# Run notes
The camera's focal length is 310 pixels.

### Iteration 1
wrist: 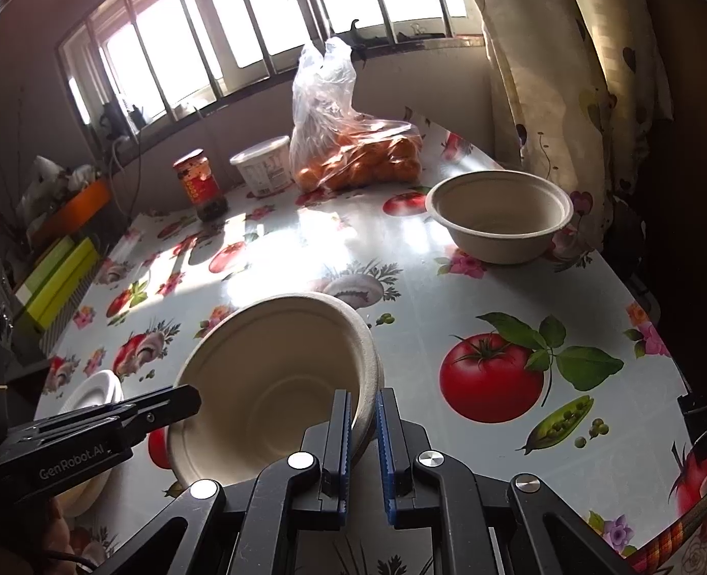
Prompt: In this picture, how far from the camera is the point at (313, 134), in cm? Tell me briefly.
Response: 44.8 cm, roughly.

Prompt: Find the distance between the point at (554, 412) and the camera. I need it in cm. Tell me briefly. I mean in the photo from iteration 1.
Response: The depth is 14.4 cm.

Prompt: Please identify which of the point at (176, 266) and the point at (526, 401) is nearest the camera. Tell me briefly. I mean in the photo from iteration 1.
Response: The point at (526, 401) is closest.


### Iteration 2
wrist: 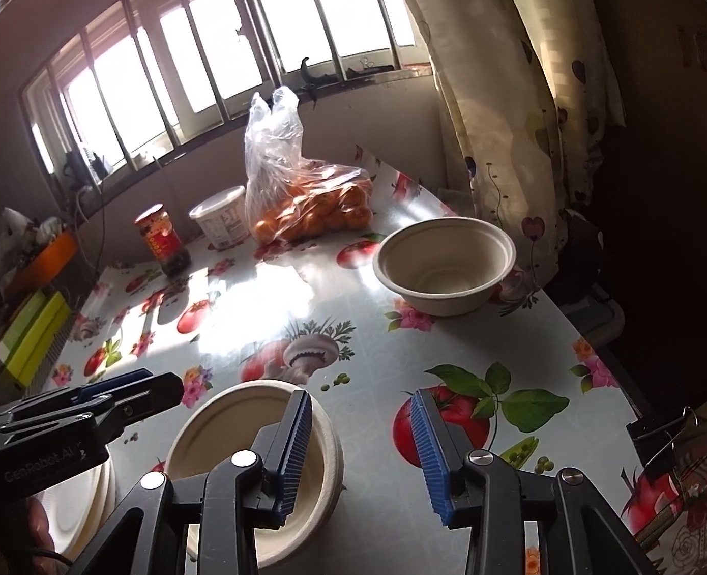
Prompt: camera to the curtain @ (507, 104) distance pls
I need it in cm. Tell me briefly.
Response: The curtain @ (507, 104) sits about 38.7 cm away.

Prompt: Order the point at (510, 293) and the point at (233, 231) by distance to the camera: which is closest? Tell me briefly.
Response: The point at (510, 293) is nearer the lens.

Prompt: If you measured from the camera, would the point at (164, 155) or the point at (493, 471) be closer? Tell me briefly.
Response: Looks like the point at (493, 471).

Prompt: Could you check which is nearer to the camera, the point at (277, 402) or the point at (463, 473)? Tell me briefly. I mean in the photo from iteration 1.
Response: The nearer one is the point at (463, 473).


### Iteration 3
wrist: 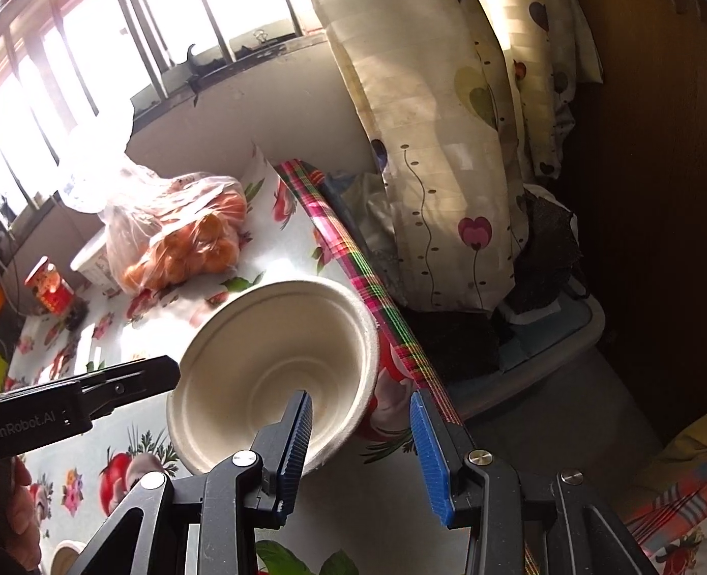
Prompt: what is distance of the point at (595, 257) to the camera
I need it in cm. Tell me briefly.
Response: It's 63.4 cm away.

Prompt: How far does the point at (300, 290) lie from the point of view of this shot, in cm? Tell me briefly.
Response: It's roughly 19.0 cm from the lens.

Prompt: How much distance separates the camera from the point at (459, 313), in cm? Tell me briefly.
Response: The depth is 46.5 cm.

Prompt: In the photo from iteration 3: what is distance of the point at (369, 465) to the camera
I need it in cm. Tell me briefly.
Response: I'd say 14.8 cm.


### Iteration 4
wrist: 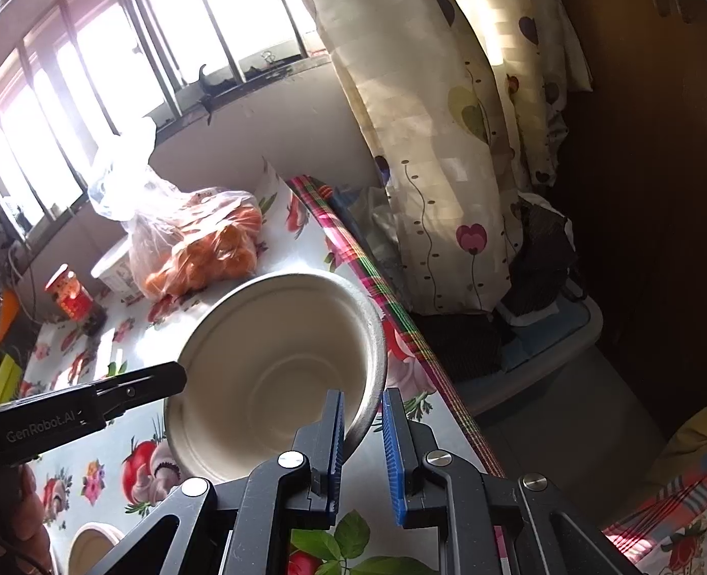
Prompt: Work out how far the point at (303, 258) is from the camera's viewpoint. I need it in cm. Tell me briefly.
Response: Approximately 33.7 cm.

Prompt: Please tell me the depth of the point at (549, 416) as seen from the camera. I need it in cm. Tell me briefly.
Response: The depth is 70.7 cm.

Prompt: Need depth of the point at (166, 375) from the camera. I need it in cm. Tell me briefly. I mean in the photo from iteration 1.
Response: About 25.9 cm.


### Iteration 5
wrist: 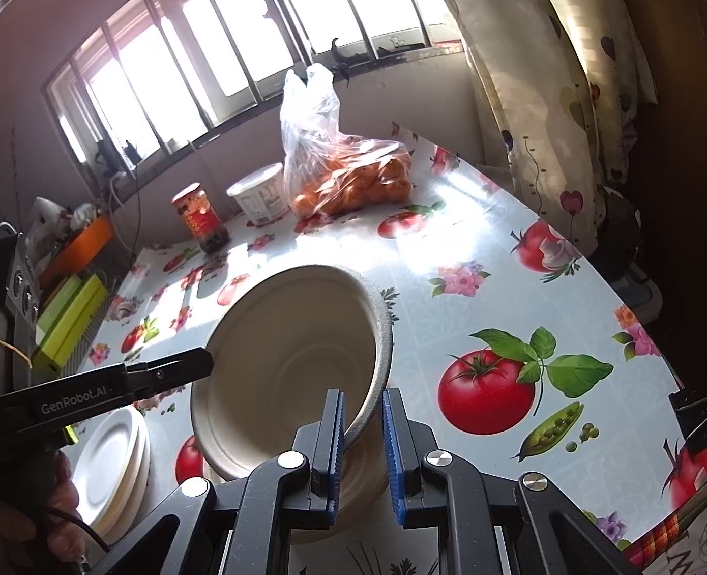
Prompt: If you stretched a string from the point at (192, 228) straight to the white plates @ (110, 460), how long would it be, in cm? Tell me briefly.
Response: ~43.8 cm


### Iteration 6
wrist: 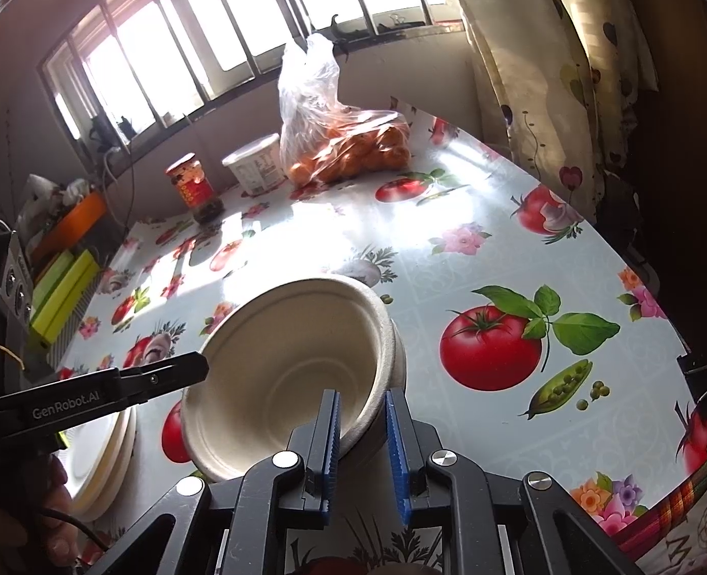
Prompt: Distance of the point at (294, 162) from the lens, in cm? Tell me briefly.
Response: Roughly 48.1 cm.

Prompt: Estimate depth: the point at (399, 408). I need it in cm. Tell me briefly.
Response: It's roughly 10.1 cm from the lens.

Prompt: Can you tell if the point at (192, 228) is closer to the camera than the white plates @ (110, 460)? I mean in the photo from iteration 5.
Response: No.

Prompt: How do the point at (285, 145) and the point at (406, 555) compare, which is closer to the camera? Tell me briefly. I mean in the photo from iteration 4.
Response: The point at (406, 555) sits closer.

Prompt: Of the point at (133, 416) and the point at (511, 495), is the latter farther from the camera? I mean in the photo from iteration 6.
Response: No.

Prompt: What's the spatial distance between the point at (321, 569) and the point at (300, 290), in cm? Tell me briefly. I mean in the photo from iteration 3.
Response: Somewhere around 16.3 cm.

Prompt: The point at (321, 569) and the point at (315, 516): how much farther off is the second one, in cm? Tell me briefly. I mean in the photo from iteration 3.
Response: 2.3 cm farther.

